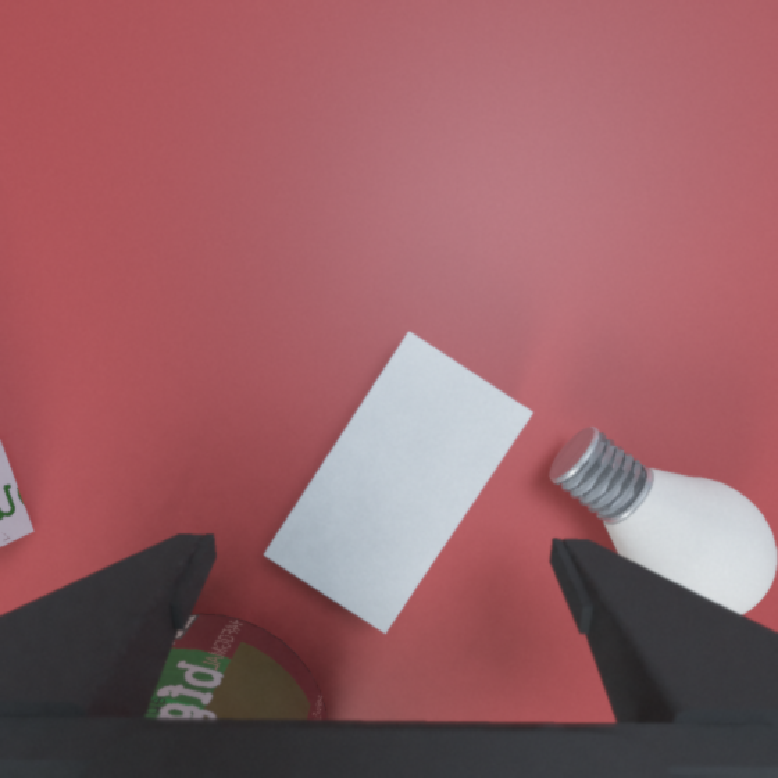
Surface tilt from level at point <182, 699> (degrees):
90 deg
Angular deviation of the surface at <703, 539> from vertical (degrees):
61 deg
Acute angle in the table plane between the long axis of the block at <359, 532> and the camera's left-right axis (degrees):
57 deg
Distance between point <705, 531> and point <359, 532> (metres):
0.076 metres
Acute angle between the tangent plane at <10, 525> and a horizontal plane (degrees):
90 deg
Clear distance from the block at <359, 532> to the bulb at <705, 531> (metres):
0.013 metres
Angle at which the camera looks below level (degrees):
87 deg
